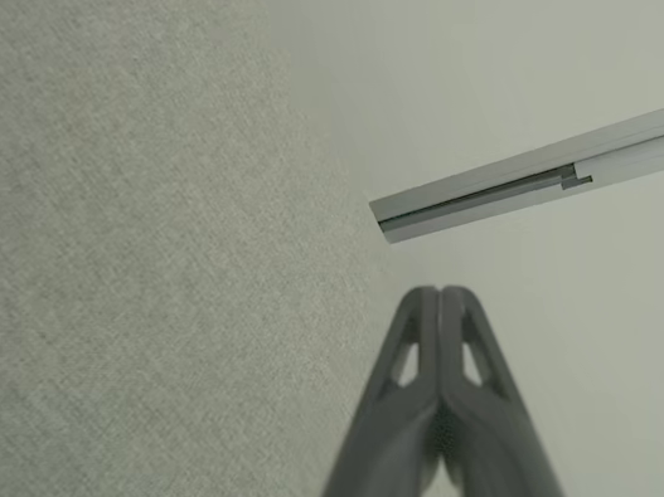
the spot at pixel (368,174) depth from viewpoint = 0.734 m
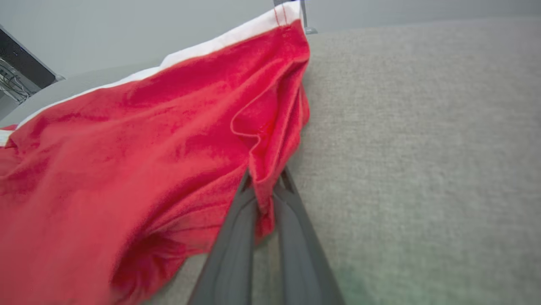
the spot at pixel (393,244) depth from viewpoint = 0.081 m
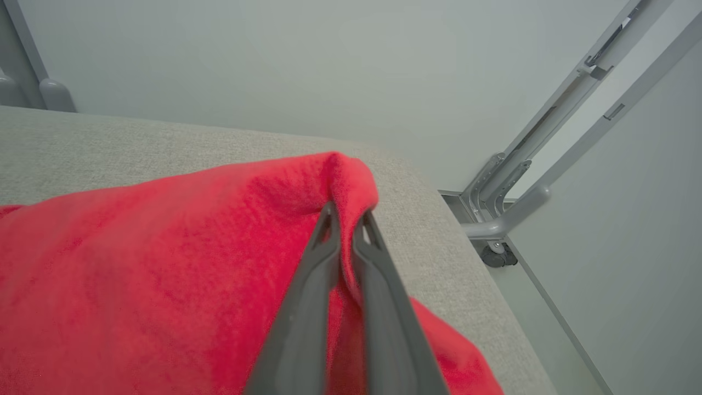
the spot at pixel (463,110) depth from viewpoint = 0.584 m
